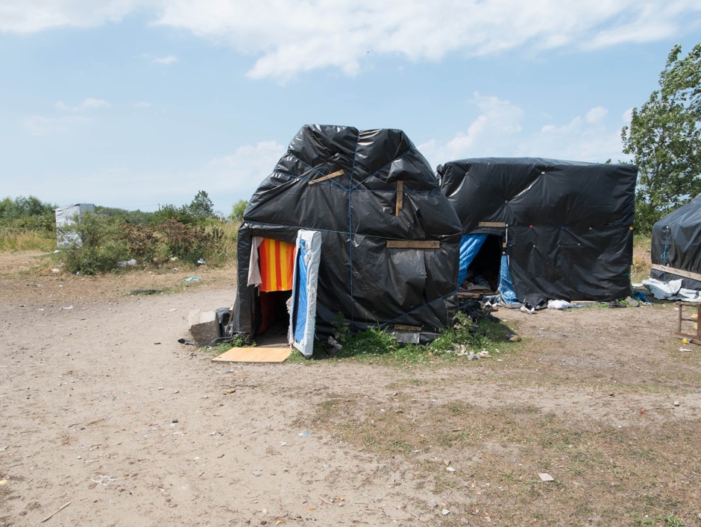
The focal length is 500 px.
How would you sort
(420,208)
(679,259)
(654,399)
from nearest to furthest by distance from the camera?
(654,399), (420,208), (679,259)

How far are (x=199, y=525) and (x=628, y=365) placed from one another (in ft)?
20.5

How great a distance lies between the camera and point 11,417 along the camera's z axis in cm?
513

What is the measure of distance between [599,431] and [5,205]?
139 ft

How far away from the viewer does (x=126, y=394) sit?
586 cm

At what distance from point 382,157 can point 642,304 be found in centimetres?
822

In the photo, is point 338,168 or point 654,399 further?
point 338,168

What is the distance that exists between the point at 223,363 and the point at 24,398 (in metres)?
2.37

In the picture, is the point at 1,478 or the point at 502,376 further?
the point at 502,376

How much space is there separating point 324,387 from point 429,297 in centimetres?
275

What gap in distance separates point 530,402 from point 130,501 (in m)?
3.89

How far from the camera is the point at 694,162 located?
21.1 meters

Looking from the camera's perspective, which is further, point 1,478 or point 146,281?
point 146,281

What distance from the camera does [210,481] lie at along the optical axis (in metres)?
3.85

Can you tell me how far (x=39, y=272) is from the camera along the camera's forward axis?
1523cm

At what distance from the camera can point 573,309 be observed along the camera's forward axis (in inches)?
458

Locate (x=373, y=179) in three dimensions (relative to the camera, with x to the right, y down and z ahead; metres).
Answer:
(0.38, -1.35, 8.11)

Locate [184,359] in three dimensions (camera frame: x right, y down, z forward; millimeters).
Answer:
(-2424, 1405, 7371)

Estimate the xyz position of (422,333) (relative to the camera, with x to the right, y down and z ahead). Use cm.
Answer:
(113, 110, 791)

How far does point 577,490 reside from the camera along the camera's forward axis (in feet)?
11.9

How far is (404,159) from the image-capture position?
26.7 ft

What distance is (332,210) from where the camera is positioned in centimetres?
805

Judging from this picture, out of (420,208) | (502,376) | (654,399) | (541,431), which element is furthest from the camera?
(420,208)
